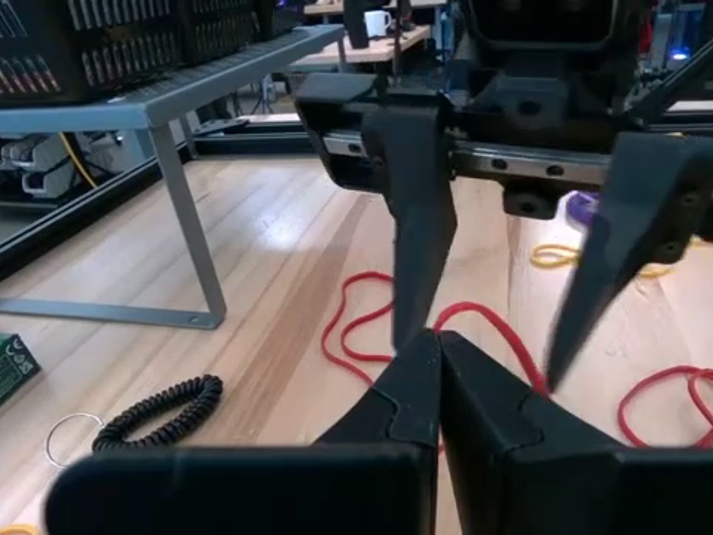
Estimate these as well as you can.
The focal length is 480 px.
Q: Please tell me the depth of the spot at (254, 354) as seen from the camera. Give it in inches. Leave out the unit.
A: 11.0
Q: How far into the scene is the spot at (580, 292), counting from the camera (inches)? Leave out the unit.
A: 5.1
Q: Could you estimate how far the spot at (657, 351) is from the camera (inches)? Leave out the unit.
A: 9.4
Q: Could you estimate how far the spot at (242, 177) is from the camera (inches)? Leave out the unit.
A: 21.1
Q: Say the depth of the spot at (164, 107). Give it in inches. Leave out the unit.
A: 9.7
